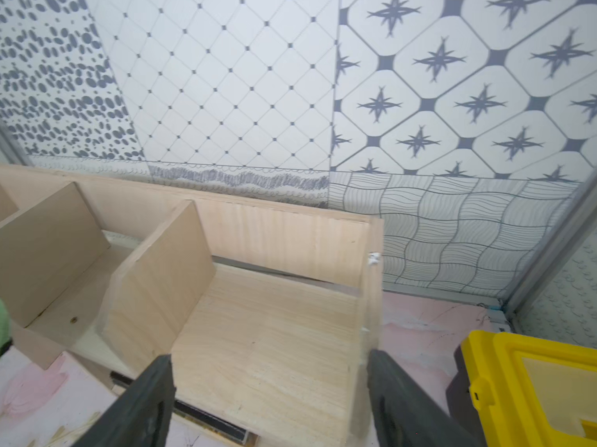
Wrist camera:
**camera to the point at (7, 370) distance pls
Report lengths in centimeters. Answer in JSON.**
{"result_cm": 48.4}

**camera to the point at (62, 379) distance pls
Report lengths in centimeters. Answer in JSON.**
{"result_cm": 47.7}

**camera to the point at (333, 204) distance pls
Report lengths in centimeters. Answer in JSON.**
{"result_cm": 55.1}

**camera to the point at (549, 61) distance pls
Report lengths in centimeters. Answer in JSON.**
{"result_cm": 37.0}

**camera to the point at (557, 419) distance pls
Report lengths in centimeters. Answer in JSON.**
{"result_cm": 30.6}

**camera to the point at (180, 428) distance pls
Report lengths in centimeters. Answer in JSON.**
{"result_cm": 42.9}

